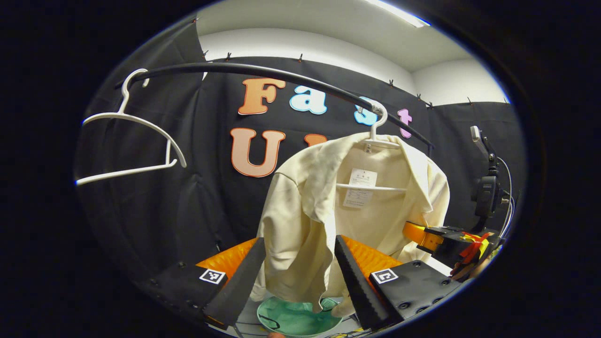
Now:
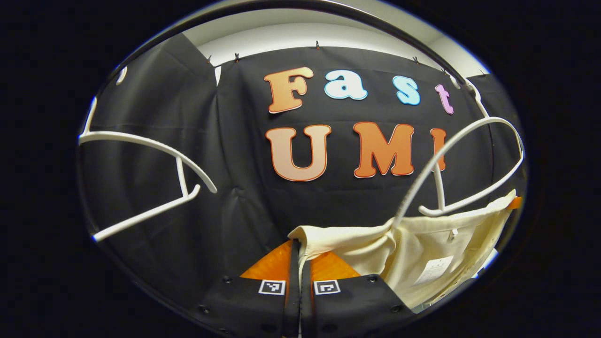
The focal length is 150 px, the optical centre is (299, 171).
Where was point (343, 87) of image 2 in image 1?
[307, 101]
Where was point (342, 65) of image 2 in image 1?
[314, 81]
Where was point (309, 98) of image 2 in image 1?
[274, 106]
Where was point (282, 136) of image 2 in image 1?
[244, 136]
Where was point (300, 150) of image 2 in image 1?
[256, 150]
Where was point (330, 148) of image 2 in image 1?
[281, 152]
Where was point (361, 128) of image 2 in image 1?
[311, 139]
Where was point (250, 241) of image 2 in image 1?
[201, 226]
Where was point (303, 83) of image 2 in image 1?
[273, 92]
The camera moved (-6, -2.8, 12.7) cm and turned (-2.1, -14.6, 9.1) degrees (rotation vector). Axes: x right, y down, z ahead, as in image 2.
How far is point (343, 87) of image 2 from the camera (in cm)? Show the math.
In image 1: (307, 101)
Lens distortion: too large to triangulate
Depth by eye ≈ 63.7 cm
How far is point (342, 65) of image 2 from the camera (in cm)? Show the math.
In image 1: (314, 81)
Lens distortion: too large to triangulate
Depth by eye ≈ 61.4 cm
